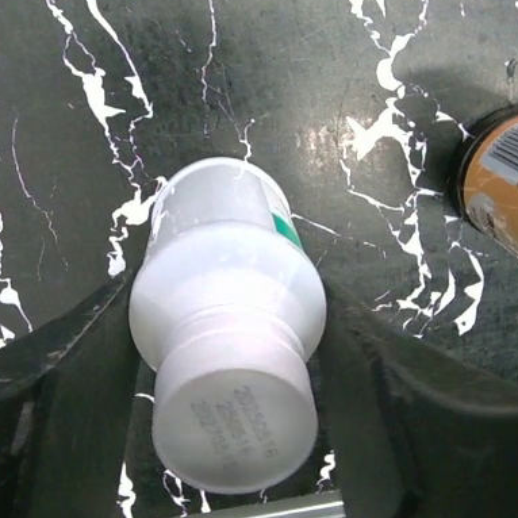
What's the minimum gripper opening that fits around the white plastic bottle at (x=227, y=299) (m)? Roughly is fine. Probably around 0.04 m.
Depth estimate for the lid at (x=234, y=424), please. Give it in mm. Around 92 mm.
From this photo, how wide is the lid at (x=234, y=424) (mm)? roughly 28 mm
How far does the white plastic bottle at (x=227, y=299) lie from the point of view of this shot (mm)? Its depth is about 106 mm.
